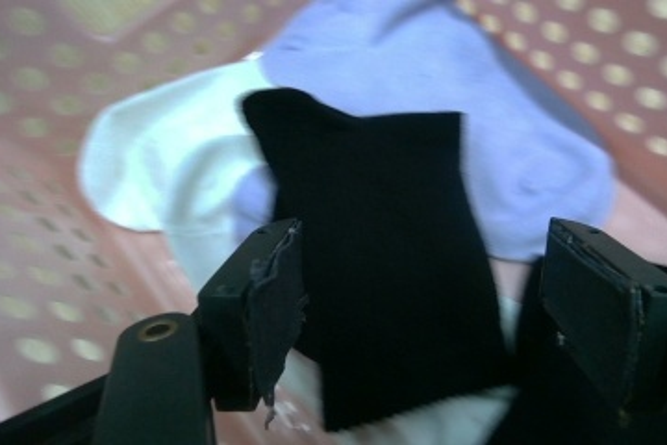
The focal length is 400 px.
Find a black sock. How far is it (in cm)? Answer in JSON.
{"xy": [386, 251], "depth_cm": 16.1}
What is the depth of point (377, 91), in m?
0.192
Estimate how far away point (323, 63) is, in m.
0.200
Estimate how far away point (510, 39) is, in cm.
18.1
